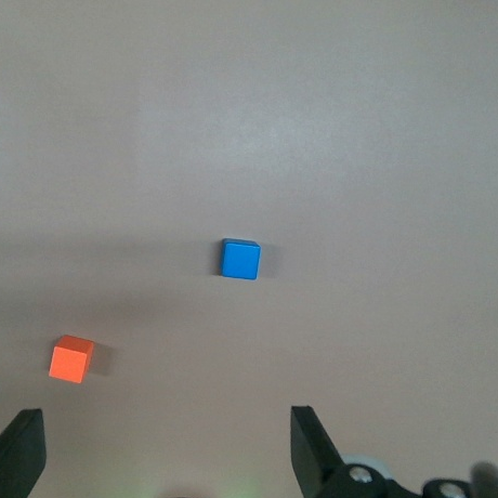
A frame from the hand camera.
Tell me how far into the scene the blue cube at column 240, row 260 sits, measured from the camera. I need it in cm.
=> 59.3
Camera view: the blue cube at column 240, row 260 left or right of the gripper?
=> right
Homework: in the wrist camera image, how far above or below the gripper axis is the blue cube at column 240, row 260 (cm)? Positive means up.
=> +1.1
